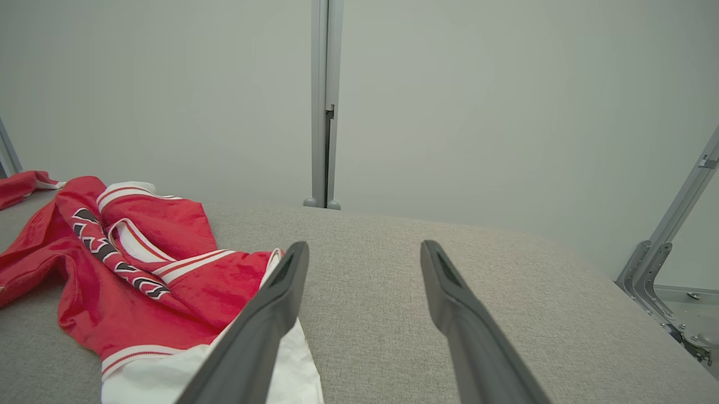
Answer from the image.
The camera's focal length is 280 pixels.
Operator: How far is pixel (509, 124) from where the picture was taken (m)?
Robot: 0.69 m
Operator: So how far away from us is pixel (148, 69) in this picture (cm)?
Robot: 69 cm
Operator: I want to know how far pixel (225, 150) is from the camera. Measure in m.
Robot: 0.78 m
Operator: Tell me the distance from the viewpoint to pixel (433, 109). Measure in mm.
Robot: 690 mm
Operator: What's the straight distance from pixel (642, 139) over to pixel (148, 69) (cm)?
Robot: 128 cm
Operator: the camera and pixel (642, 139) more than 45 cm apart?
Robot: yes
